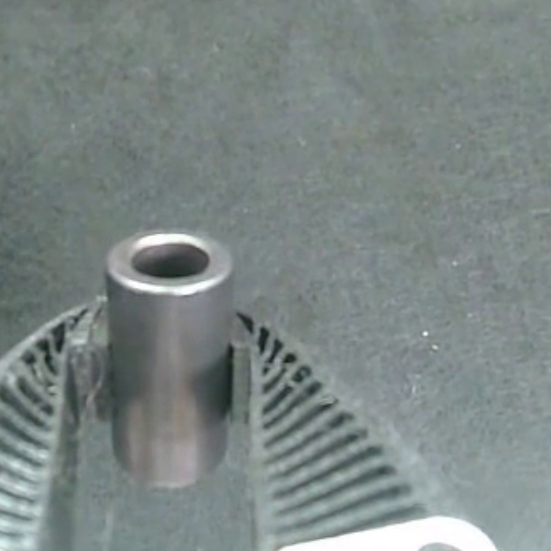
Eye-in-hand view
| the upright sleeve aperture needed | 19 millimetres. |
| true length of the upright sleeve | 42 millimetres. |
